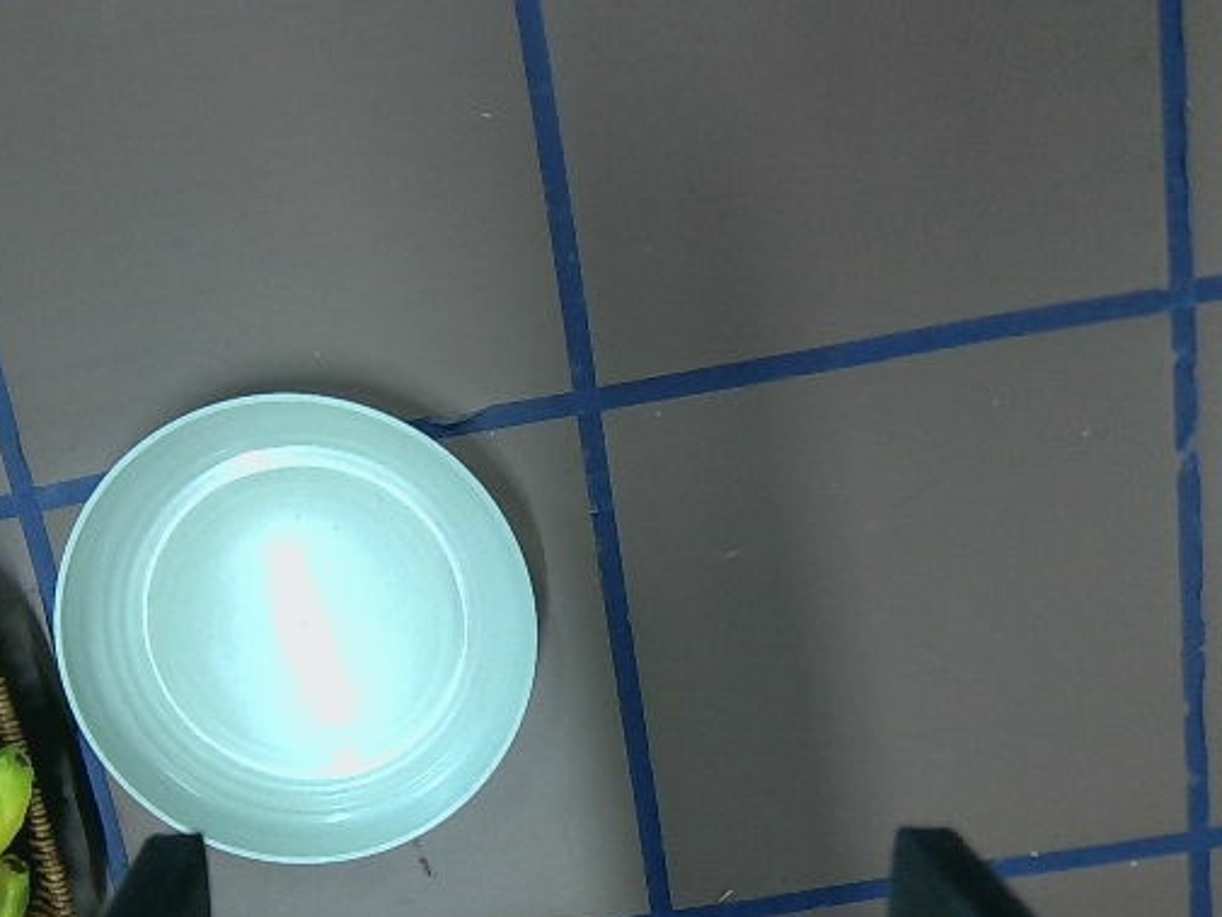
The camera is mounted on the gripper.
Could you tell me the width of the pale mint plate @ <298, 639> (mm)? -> 195 millimeters wide.
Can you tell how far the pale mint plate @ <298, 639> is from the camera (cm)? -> About 47.8 centimeters.
